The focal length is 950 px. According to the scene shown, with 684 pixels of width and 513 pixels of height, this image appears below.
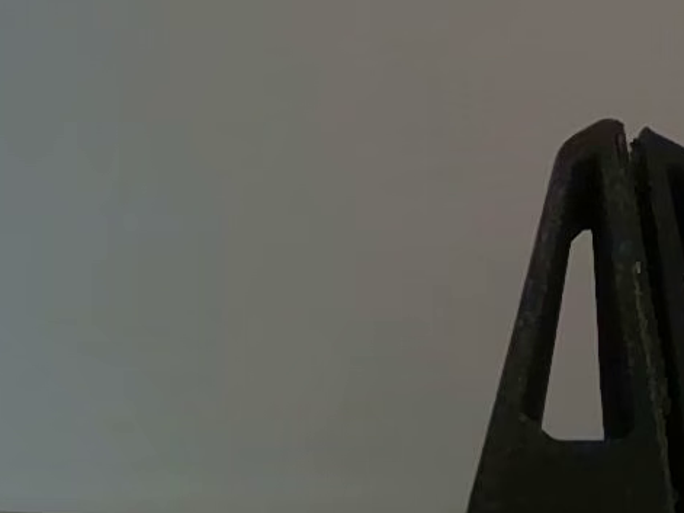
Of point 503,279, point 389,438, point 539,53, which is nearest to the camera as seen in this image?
point 539,53

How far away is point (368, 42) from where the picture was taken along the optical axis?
527 millimetres

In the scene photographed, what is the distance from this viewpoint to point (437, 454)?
2.588 feet

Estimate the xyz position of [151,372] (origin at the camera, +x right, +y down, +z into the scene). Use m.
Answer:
(-0.139, 0.089, 0.781)

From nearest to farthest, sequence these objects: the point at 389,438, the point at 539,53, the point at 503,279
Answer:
1. the point at 539,53
2. the point at 503,279
3. the point at 389,438

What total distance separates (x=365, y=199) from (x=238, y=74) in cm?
11.2

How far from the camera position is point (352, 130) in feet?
1.876

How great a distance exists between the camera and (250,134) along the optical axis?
1.940ft

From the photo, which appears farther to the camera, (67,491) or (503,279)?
(67,491)

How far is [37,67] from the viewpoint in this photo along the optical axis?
59.2 centimetres

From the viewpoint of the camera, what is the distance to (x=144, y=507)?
0.932m

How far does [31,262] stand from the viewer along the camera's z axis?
0.717 m

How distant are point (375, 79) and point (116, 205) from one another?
0.212m

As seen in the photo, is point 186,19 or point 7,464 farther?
point 7,464

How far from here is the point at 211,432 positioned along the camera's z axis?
2.704ft

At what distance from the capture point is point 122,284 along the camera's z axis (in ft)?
2.339

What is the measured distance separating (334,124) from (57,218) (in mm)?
219

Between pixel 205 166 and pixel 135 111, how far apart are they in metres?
0.053

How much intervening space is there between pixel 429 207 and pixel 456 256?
0.150 feet

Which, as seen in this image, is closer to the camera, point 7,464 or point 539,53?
point 539,53

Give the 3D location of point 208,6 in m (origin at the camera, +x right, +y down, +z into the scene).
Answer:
(-0.069, -0.138, 0.534)

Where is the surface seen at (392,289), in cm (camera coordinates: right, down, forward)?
(4.0, 2.3, 66.1)

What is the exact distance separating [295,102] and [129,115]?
0.105m
